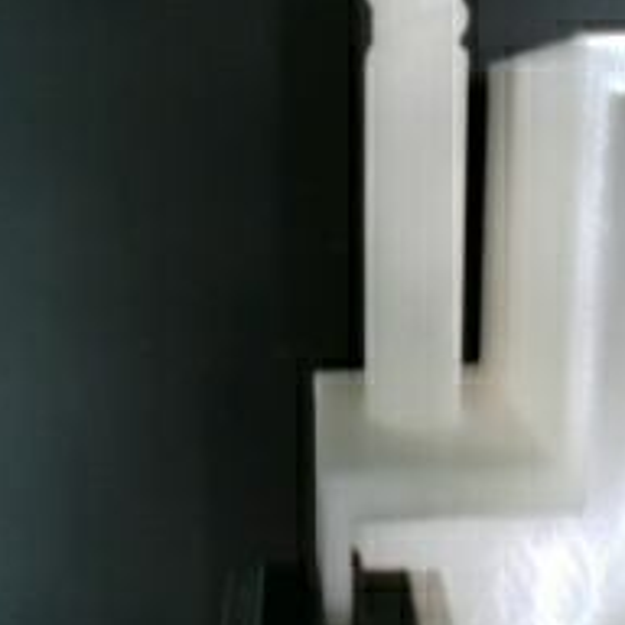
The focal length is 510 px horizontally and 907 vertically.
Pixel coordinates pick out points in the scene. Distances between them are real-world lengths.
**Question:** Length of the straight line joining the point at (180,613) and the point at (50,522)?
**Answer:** Approximately 1.1 inches.

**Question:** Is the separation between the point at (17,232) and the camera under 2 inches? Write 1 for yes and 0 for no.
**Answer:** 0

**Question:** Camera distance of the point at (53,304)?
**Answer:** Roughly 4.0 inches from the viewpoint.

